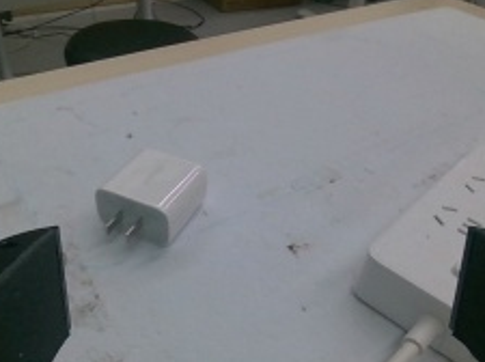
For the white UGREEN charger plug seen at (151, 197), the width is 5.3 centimetres.
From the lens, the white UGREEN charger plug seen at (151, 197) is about 25.3 centimetres away.
